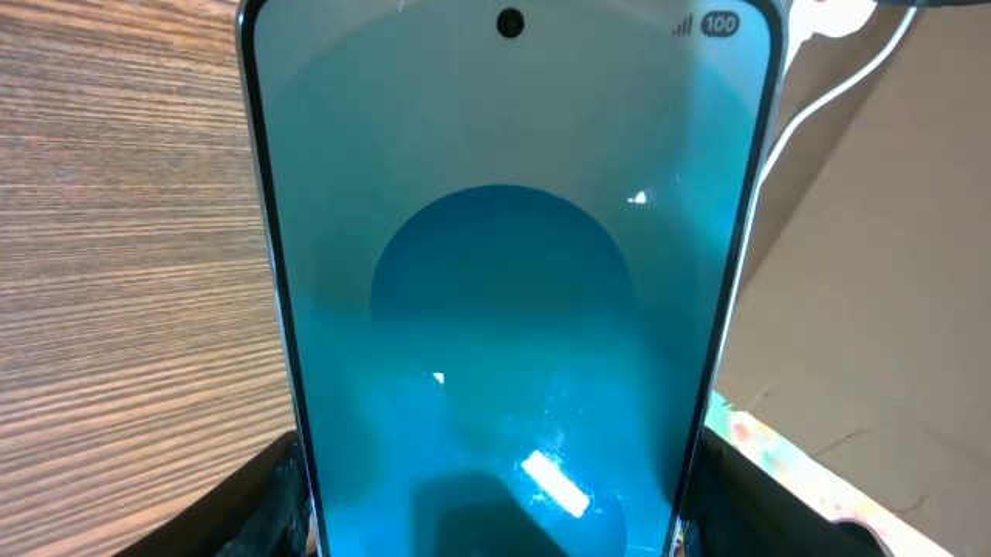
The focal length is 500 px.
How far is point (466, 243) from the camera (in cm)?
7.8
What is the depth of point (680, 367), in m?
0.085
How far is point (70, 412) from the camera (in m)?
0.192
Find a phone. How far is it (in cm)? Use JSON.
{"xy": [511, 141], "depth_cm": 7.2}
